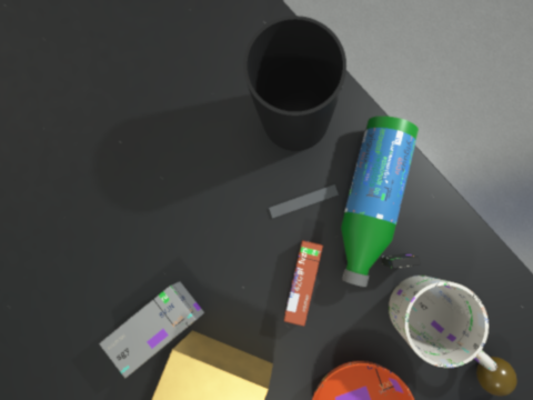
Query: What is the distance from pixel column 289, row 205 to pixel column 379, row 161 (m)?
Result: 0.13 meters
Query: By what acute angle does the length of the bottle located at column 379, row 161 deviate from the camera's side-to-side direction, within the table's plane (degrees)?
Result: 75°
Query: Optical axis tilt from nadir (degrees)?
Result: 7°
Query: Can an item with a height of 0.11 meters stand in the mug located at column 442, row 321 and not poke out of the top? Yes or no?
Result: no
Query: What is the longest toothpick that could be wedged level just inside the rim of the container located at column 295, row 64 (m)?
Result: 0.09 meters
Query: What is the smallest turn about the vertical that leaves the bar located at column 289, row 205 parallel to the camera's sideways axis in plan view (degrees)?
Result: 19°
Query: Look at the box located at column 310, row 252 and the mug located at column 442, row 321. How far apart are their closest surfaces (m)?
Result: 0.10 meters
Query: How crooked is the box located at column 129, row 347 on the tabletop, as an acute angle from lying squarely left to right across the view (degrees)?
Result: 39°
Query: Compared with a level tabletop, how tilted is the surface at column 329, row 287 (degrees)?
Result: 0°
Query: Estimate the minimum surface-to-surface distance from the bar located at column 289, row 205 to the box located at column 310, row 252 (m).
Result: 0.04 meters
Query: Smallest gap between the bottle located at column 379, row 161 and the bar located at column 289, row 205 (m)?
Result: 0.02 meters
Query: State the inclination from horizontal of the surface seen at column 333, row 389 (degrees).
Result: 0°
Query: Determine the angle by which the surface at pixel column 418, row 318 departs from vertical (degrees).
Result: 90°
